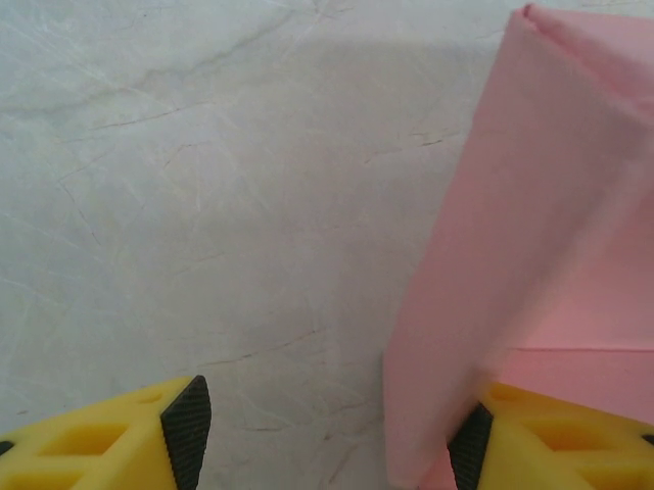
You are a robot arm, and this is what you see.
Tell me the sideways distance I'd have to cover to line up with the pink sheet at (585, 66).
right by 3.2 cm
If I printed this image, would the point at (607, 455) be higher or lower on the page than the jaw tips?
lower
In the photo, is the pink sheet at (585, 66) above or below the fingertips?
above
